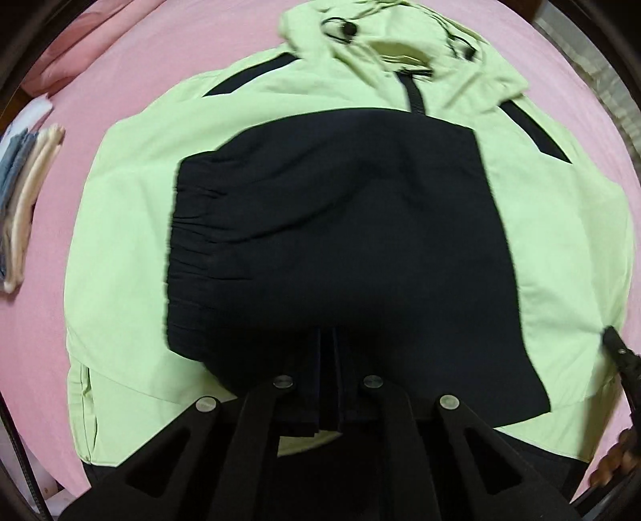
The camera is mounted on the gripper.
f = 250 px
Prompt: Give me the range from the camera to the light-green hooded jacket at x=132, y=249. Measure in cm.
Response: 12.2 centimeters

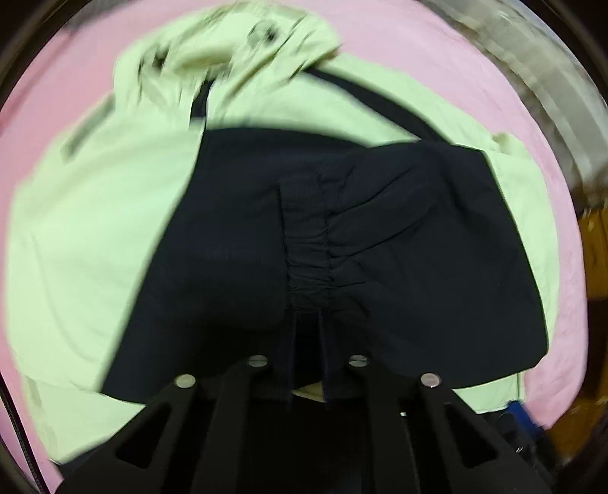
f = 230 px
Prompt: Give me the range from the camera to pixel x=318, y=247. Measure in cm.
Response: 13.6 centimeters

